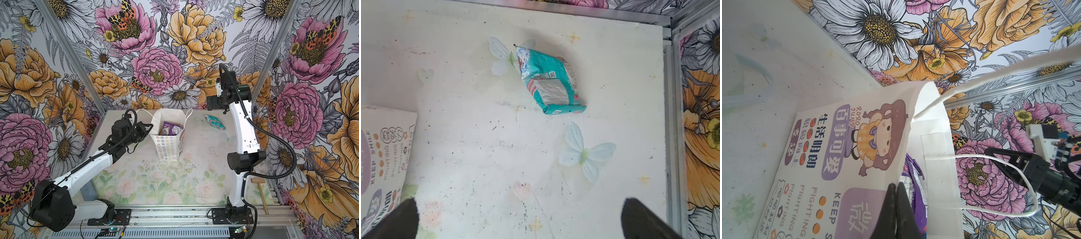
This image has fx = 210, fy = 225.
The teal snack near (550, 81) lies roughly 30 cm from the fingertips.
